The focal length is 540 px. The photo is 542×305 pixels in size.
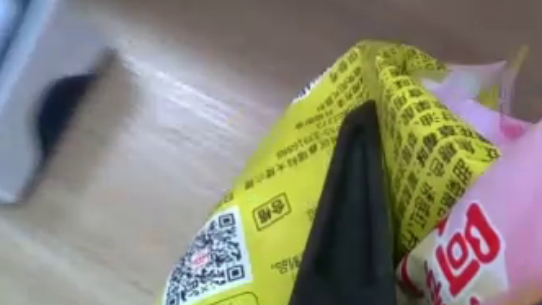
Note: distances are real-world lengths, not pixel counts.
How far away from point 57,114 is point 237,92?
10.1 cm

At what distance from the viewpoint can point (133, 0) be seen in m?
0.350

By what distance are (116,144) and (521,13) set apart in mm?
263

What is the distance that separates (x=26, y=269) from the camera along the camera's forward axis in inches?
11.94

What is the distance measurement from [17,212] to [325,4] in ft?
0.710

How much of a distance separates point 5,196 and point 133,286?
0.084m

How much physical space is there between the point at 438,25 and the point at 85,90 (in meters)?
0.219

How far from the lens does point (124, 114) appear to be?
0.326 metres

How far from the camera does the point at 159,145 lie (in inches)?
12.55

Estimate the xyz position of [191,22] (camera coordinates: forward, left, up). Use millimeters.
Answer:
(342, 48, 81)

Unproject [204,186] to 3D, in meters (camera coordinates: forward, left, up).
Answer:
(0.309, 0.036, -0.019)

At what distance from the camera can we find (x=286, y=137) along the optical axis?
0.144 metres

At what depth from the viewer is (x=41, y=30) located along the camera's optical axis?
0.292 metres

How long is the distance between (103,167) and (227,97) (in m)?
0.080

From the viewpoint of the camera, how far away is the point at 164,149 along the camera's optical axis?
0.318 m

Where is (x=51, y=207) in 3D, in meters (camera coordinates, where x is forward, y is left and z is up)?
(0.312, 0.119, -0.031)

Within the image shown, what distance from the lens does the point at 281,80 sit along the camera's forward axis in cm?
32.4

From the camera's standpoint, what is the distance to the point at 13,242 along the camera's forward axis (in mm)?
308
